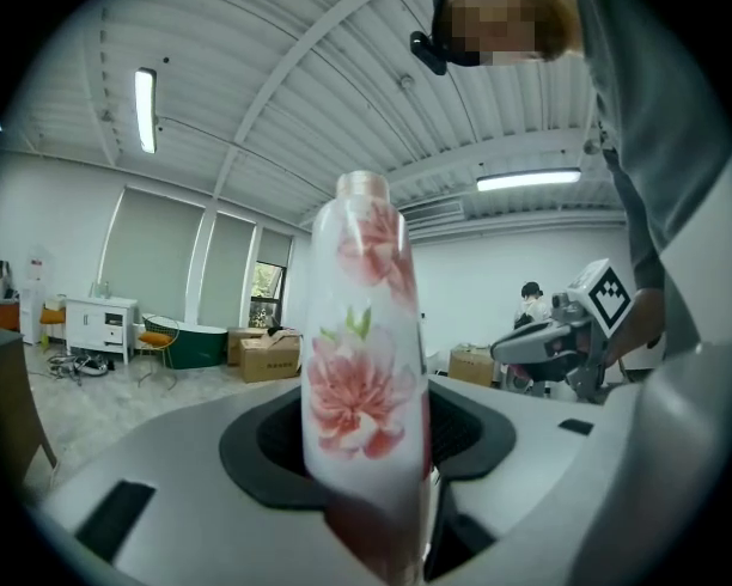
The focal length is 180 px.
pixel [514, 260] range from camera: 243.5 cm
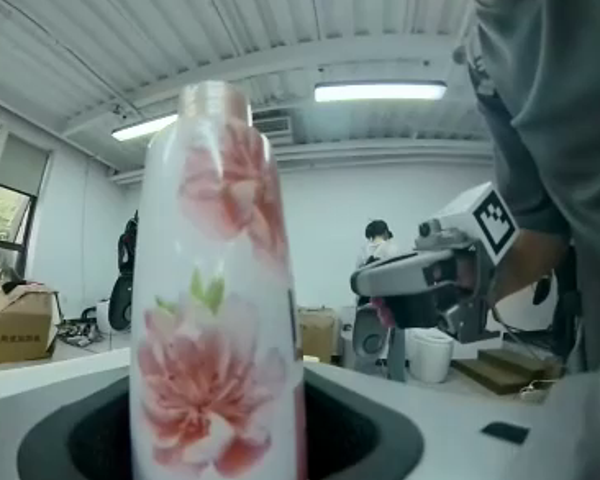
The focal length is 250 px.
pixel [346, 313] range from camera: 301.1 cm
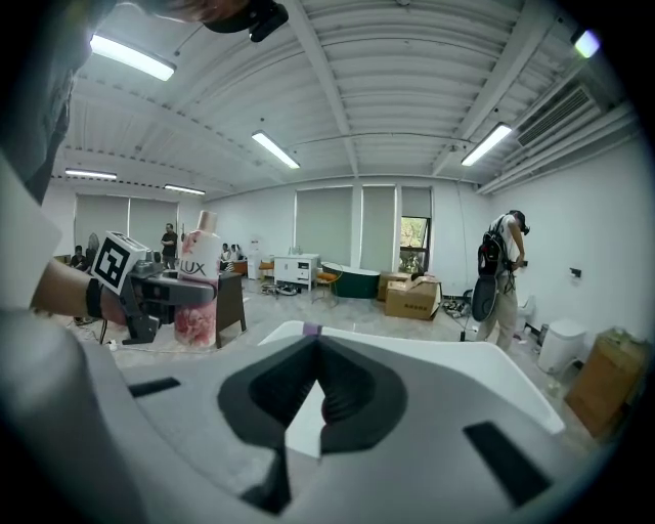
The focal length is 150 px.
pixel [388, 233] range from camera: 346.0 cm
